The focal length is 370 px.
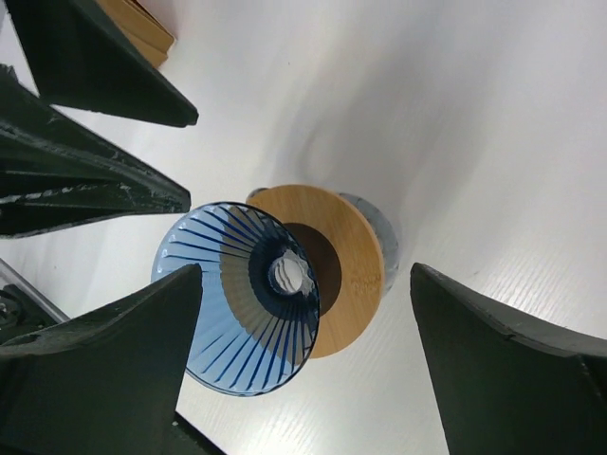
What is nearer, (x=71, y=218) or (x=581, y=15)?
(x=71, y=218)

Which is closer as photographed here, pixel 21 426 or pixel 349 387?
pixel 21 426

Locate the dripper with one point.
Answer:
[238,304]

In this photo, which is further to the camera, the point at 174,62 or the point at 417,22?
the point at 174,62

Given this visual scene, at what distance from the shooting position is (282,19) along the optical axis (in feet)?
1.168

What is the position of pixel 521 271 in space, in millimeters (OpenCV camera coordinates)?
(169, 33, 292)

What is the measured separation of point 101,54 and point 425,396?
34.2 centimetres

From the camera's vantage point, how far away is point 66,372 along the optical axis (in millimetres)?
67

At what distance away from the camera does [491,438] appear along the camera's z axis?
0.276 feet

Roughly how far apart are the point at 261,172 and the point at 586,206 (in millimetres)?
276

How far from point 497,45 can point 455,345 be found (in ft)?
0.912

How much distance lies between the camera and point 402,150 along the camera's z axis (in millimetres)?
321

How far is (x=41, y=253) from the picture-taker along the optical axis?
516 millimetres

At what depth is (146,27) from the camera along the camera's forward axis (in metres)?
0.379

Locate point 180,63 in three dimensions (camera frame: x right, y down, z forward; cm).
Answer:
(-14.0, -18.3, 40.4)

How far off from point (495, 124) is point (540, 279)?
12.6 centimetres

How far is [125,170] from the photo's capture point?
0.150m

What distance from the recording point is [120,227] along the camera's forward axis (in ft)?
1.488
